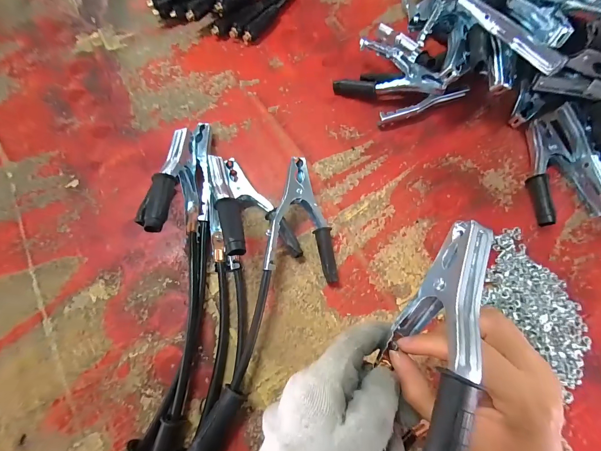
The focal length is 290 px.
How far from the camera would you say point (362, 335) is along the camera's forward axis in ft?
0.667

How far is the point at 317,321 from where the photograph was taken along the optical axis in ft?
1.014

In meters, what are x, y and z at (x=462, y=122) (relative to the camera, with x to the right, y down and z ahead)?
(0.227, -0.145, 0.404)

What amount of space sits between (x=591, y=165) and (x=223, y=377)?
47.4cm

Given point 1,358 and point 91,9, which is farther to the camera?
point 91,9

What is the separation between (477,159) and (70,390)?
53.5cm

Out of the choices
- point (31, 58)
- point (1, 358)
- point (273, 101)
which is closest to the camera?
point (1, 358)

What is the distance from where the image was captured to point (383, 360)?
20.5cm

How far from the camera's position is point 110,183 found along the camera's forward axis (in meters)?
0.374

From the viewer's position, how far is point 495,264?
326 millimetres

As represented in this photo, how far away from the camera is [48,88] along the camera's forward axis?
0.437 m

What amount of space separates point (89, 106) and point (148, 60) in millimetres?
116

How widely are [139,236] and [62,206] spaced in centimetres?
11.6

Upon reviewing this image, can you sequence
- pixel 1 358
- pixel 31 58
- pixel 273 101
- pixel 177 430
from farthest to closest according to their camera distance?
1. pixel 31 58
2. pixel 273 101
3. pixel 1 358
4. pixel 177 430

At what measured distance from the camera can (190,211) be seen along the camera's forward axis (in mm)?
348

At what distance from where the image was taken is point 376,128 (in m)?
0.399

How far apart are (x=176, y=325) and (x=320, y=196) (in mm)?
221

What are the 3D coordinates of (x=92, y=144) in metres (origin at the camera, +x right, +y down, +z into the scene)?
(-0.287, -0.112, 0.398)

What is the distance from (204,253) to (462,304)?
0.261m

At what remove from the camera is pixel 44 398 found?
0.957 feet

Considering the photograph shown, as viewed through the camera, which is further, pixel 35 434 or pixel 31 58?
pixel 31 58

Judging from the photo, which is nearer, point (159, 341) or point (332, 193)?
point (159, 341)

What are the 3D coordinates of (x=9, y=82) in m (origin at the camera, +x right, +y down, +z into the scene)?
(-0.451, -0.221, 0.446)
